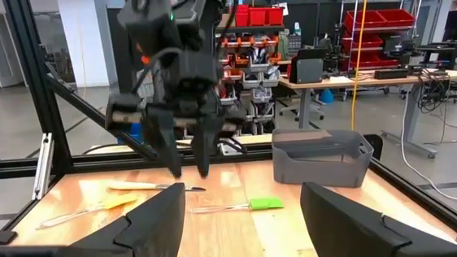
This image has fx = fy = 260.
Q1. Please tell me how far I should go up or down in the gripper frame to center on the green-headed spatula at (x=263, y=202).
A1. Should be 0.21 m down.

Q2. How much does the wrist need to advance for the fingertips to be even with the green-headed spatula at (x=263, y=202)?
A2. Approximately 0.33 m.

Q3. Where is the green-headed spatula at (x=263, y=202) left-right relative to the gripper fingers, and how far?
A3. For the green-headed spatula at (x=263, y=202): 0.07 m to the right.

